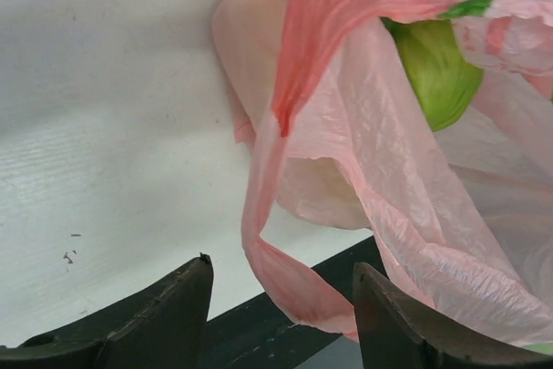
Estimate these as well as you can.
- the pink bag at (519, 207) forward separation from the fingertips along the gripper's pointing direction: 0.127 m
- lateral move to align with the pink bag: right by 0.182 m
